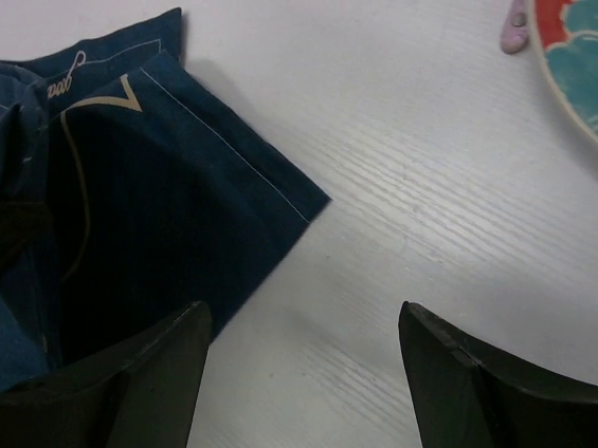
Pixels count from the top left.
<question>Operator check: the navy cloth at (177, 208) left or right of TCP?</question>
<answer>left</answer>
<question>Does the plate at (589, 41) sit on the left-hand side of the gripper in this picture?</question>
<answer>nope</answer>
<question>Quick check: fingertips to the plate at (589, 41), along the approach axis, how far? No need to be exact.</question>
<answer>9 cm</answer>
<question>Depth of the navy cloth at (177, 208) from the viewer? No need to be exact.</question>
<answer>26 cm</answer>
